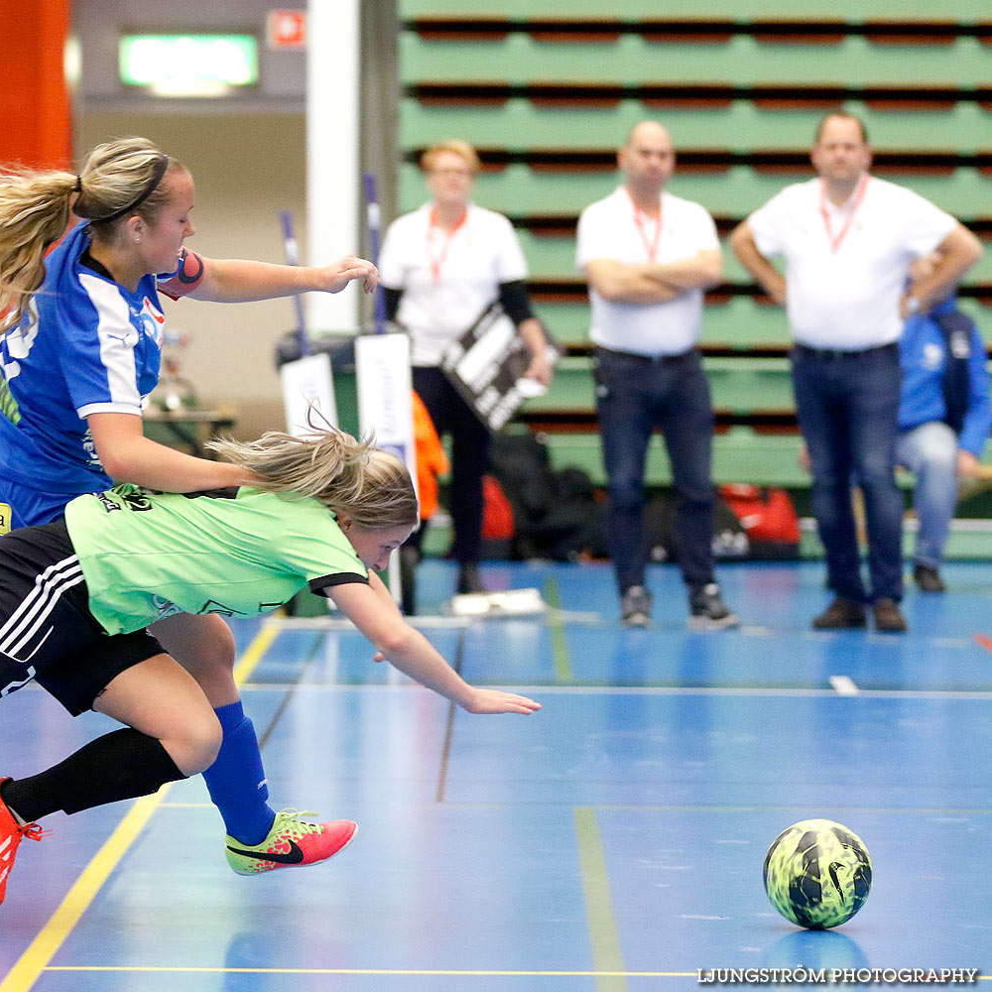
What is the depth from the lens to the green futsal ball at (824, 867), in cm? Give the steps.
Edge pixels: (817, 819), (817, 930)
Physical size across the view ≈ 20.9 cm
Size in pixels = 930 - 819 = 111 px
Focal length ≈ 3530 px
Depth = focal length * physical size / size in pixels = 3530 * 20.9 / 111 = 664.7 cm
